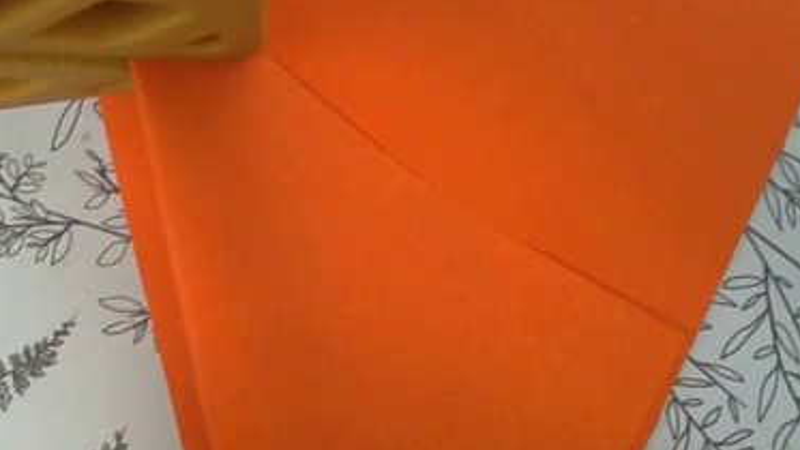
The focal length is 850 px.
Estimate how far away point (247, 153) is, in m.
0.110
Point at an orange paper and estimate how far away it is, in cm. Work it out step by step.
Pixel: (440, 230)
Endpoints: (149, 64), (700, 315)
Size in the image = sqrt((700 - 149)^2 + (315 - 64)^2) = 605 px
Actual size: about 8.2 cm
Depth = focal length * actual size / size in the image = 850 * 8.2 / 605 = 11.5 cm
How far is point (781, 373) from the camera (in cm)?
11.6
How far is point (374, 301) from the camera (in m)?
0.111
